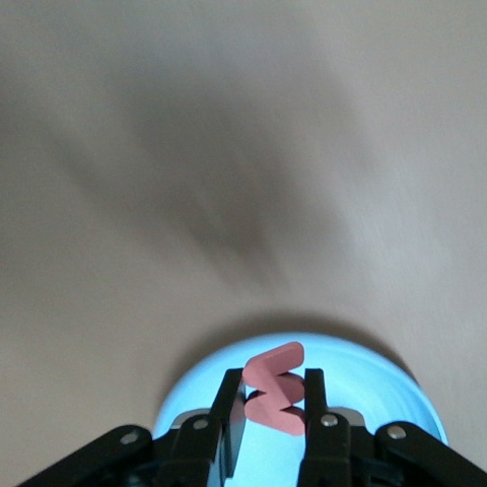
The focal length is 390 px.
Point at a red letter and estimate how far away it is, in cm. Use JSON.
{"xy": [277, 399], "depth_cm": 14.5}
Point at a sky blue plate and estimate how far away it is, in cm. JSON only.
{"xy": [378, 379], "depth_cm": 25.5}
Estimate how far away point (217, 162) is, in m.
0.24
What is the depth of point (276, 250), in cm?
25.0
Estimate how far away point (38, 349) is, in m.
0.27
